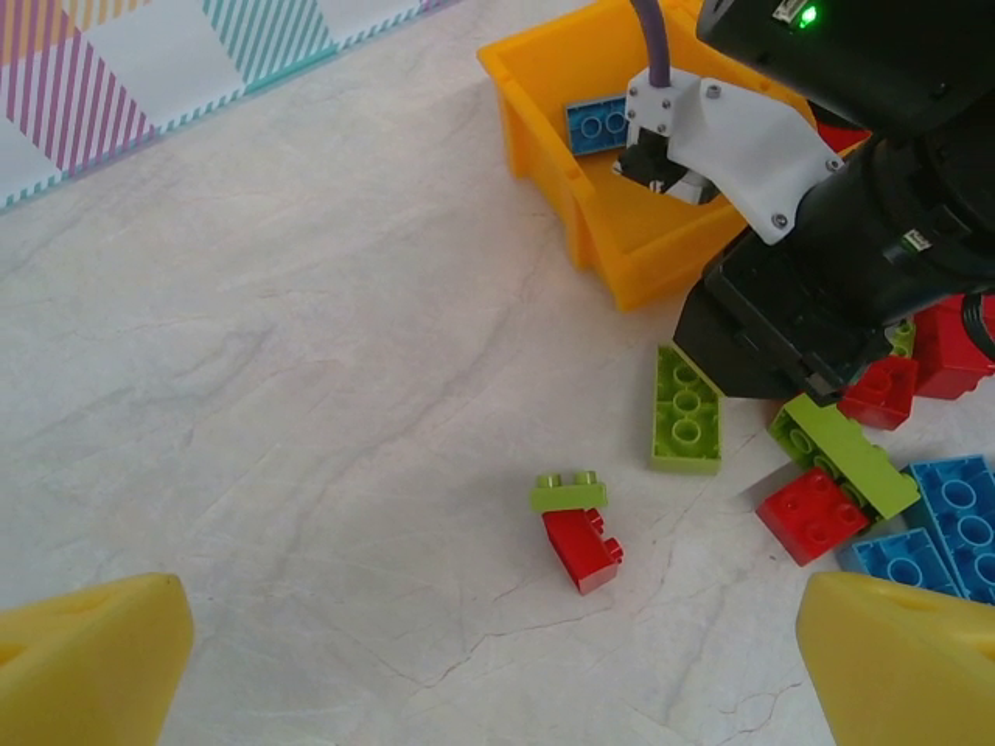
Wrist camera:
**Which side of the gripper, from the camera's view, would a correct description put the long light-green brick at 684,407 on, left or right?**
Right

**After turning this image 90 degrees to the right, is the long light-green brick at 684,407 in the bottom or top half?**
Bottom

